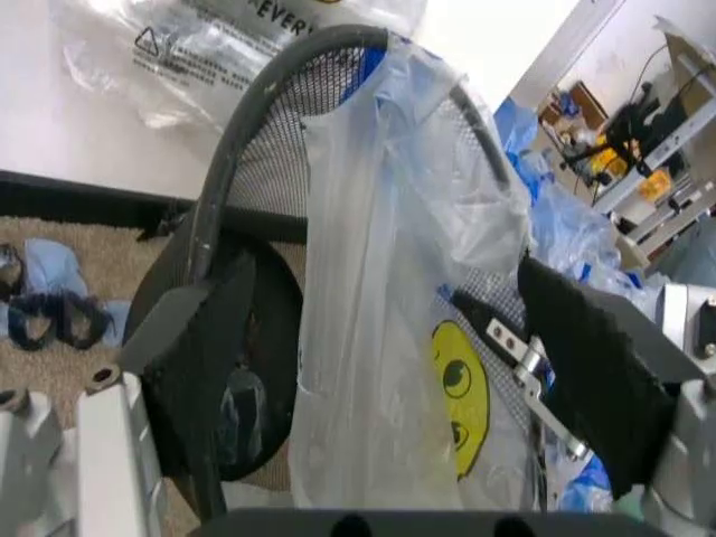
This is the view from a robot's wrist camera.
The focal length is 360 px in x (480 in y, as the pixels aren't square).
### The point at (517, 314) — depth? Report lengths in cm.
The point at (517, 314) sits about 25.5cm away.

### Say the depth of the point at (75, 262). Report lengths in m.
Close to 0.442m.

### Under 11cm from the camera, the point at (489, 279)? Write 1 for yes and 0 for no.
0

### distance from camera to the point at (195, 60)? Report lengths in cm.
33.8cm from the camera.

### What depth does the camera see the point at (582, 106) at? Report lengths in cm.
It's roughly 339.1cm from the lens.

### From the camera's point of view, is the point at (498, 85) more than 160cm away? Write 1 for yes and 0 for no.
0

